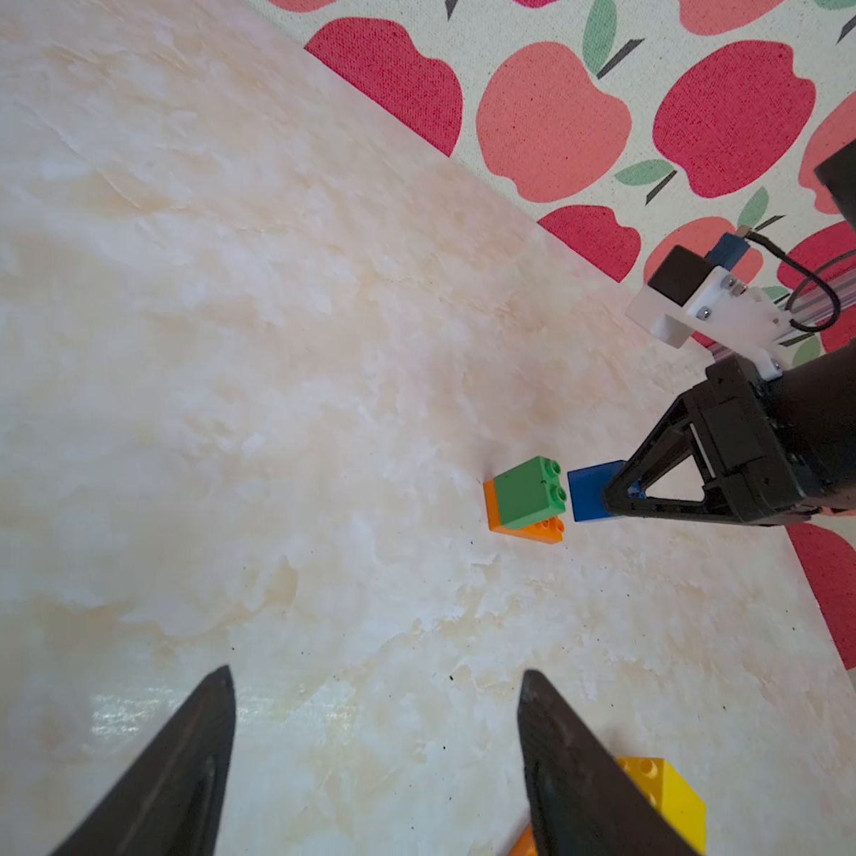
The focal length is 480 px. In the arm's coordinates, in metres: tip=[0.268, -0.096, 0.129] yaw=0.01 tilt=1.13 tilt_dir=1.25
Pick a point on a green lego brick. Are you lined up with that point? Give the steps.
Green lego brick: pixel (531, 497)
Spot straight below the gripper: (193, 713)
Offset right in the picture ~ 0.171 m
Offset up in the picture ~ 0.109 m
Picture right, in the arm's axes = (cos(yaw), sin(yaw)) = (cos(0.01), sin(0.01)) = (1.000, 0.010)
Picture up, in the arm's axes = (-sin(yaw), cos(yaw)) = (-0.010, 1.000)
Move = offset right * picture right + offset up * picture up = 0.171 * (1.000, 0.010) + 0.109 * (-0.010, 1.000) = (0.170, 0.111) m
New position = tip + move = (0.268, -0.096) + (0.170, 0.111) = (0.438, 0.015) m
Length of the move = sqrt(0.170**2 + 0.111**2) = 0.203 m
Lined up (within 0.02 m)? 0.203 >= 0.02, so no
